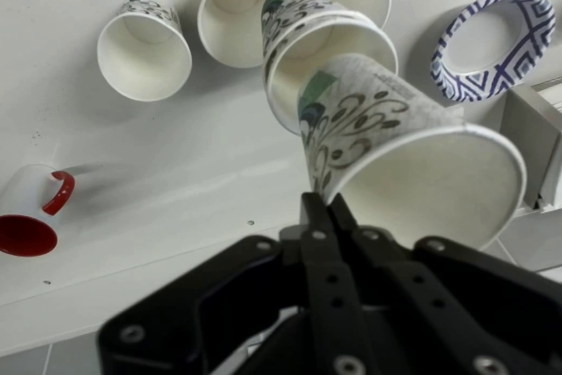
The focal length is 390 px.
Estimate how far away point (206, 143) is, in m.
0.584
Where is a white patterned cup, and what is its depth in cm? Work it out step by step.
Location: (425, 171)
Edge pixels: (298, 102), (507, 224)
Apparent size = sqrt((507 - 298)^2 + (224 - 102)^2) = 242 px
Actual size ≈ 12.1 cm
Depth = focal length * actual size / apparent size = 390 * 12.1 / 242 = 19.5 cm
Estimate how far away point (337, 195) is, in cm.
16.4
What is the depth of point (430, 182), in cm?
20.0
